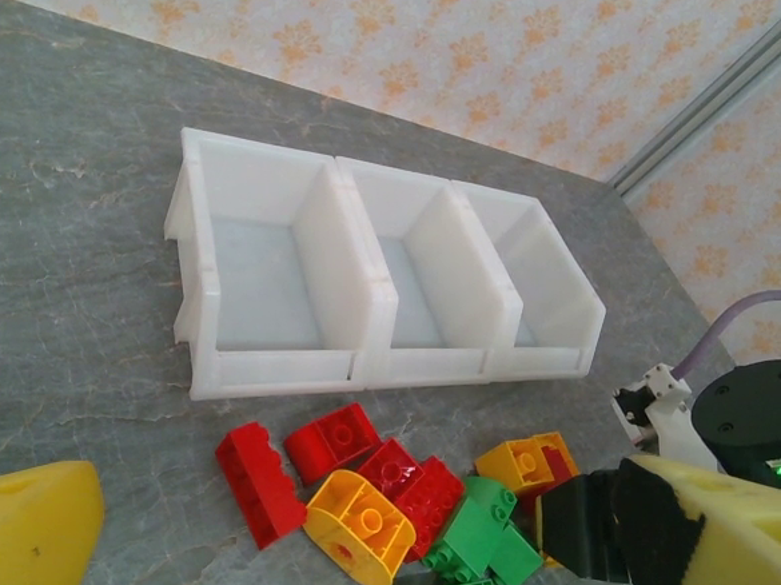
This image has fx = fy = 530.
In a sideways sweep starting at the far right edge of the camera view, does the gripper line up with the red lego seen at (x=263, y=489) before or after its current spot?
After.
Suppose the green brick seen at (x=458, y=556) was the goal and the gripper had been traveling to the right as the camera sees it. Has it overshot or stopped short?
Stopped short.
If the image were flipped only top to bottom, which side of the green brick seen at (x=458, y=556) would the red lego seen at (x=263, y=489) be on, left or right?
Left.
